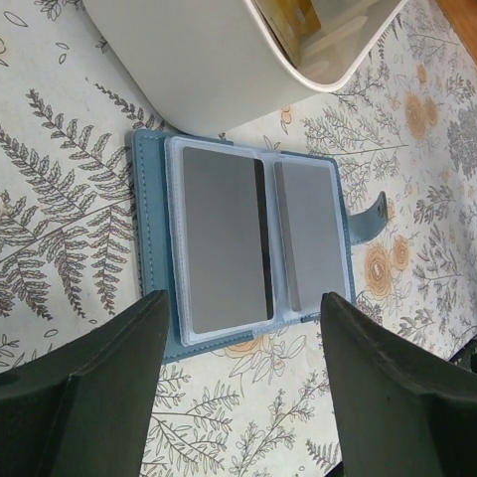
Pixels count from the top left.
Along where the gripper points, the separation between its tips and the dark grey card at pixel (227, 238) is 5.5 cm.
